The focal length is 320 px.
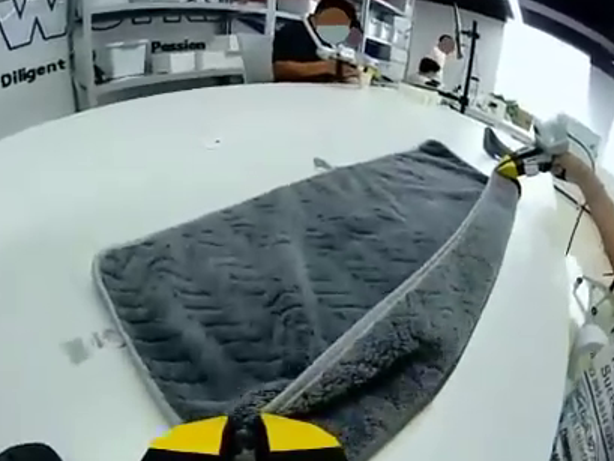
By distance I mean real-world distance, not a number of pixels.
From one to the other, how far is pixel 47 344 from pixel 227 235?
17.7cm

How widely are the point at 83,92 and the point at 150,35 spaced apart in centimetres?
80.4

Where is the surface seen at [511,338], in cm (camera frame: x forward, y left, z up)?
(23.7, -19.5, -8.9)

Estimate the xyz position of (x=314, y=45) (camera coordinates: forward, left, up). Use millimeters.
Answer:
(1454, -78, 965)

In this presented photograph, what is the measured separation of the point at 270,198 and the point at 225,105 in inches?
21.51

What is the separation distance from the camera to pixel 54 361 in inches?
5.77

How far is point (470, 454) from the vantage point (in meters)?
0.145

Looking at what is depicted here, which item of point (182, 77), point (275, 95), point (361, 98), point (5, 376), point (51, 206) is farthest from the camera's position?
point (182, 77)

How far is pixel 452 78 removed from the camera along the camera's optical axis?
15.084ft

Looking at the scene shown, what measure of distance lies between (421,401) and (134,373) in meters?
0.180

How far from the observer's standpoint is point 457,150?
75.8cm

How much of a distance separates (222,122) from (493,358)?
0.618 meters

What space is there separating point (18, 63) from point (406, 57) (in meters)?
5.269

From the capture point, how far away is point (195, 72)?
6.899ft

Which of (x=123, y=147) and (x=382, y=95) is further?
(x=382, y=95)

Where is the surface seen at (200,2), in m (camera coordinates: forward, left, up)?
(1.738, 0.653, 1.670)

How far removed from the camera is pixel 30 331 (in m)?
0.158

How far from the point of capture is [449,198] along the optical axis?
0.434m

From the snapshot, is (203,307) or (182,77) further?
(182,77)

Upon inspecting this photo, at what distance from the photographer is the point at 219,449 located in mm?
75

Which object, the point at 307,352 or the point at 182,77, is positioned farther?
the point at 182,77

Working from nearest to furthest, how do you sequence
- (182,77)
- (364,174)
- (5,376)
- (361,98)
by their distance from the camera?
1. (5,376)
2. (364,174)
3. (361,98)
4. (182,77)

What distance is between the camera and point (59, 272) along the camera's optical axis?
21.4cm
